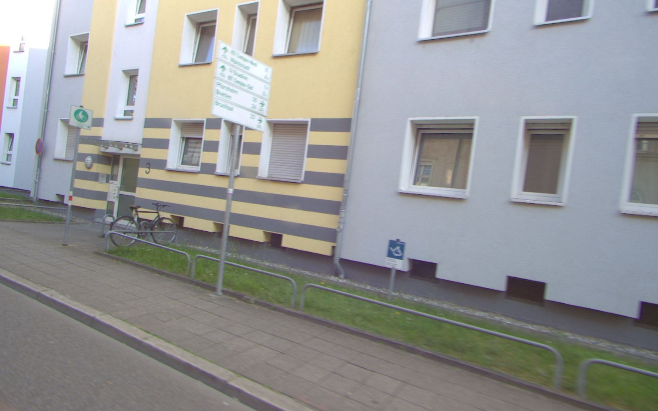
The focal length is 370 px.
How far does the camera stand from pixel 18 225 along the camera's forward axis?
10115 millimetres

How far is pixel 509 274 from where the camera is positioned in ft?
19.3

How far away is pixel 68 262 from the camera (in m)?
6.64

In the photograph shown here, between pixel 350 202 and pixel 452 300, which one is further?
pixel 350 202

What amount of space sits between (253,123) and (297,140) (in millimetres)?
2877

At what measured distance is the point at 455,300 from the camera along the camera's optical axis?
6406 millimetres

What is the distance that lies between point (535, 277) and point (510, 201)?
4.00ft

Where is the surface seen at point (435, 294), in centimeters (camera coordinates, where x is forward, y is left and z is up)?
(659, -193, -156)

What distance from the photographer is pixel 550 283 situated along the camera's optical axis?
5592 mm

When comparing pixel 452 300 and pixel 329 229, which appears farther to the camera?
pixel 329 229

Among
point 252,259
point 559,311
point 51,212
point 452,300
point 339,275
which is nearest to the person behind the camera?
point 559,311

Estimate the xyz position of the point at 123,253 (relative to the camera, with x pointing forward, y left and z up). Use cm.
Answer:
(739, 408, -92)

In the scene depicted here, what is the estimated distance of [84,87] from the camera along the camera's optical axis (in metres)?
12.5

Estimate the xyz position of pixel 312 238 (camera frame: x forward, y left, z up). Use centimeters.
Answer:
(788, 35, -68)

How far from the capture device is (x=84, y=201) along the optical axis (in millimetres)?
11995

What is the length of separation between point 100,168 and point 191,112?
4.33 metres

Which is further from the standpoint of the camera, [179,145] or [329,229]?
[179,145]

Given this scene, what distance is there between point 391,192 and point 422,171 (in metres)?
0.90

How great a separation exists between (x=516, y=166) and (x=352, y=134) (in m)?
3.08

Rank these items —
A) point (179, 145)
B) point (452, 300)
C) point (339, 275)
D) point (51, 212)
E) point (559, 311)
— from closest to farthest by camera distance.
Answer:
point (559, 311) → point (452, 300) → point (339, 275) → point (179, 145) → point (51, 212)

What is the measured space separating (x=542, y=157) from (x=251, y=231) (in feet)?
20.1

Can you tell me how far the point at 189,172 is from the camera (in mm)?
10246

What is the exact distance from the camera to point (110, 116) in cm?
1177
